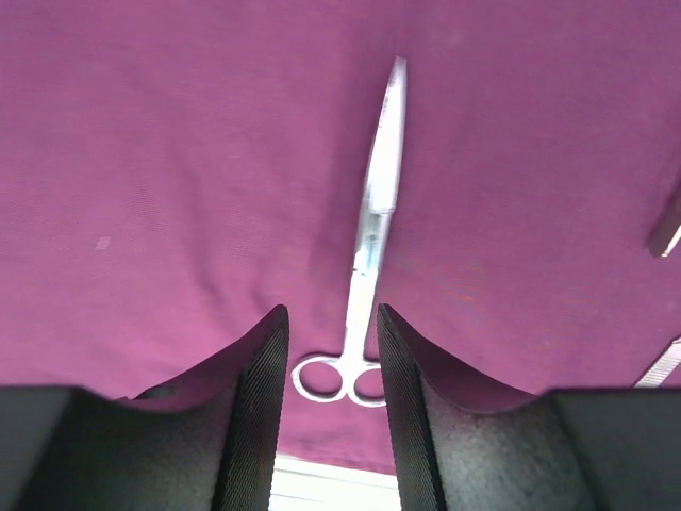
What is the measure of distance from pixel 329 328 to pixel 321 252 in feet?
0.131

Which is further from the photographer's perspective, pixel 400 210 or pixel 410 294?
pixel 410 294

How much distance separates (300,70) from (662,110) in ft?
0.370

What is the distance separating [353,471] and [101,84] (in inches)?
9.21

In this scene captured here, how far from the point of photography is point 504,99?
0.127 metres

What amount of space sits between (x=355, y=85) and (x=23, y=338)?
0.650 feet

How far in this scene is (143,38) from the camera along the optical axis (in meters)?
0.124

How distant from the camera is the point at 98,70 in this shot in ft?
0.425

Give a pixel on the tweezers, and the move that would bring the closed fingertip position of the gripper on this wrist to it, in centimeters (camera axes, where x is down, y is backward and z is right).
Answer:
[665, 229], offset (-2.9, 0.4, 11.9)

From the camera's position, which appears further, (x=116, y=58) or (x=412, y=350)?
(x=116, y=58)

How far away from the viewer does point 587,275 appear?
0.161 meters

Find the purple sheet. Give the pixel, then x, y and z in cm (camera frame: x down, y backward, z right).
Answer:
[160,160], at (-3.3, -14.5, -6.2)

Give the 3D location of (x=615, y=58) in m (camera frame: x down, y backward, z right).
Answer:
(-0.057, -0.119, 0.082)

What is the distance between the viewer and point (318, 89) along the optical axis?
12.9 cm

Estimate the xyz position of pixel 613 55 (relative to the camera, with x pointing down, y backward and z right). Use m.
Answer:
(-0.058, -0.119, 0.081)

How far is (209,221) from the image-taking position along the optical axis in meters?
0.158

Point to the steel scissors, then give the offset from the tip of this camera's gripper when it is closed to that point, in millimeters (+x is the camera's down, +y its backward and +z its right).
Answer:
(372, 234), offset (-27, -5, 15)

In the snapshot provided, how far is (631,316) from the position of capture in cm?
17.1

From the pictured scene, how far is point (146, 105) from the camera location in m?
0.135

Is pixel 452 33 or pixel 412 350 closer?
pixel 412 350
